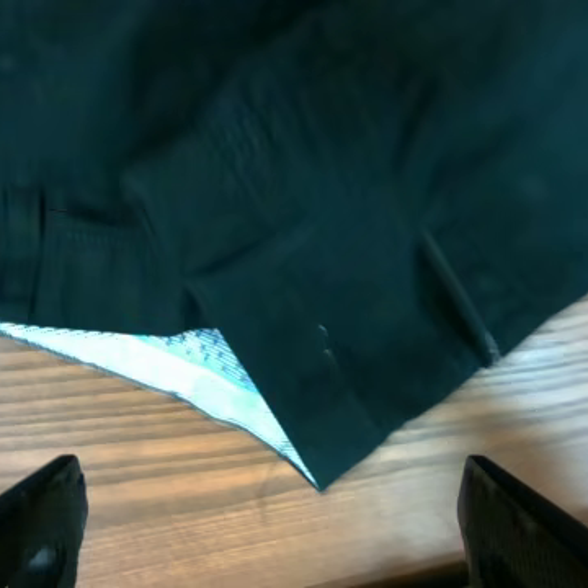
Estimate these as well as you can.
the black garment seen at (347, 178) distance to camera: 23.4cm
the black garment seen at (347, 178) L/R: right
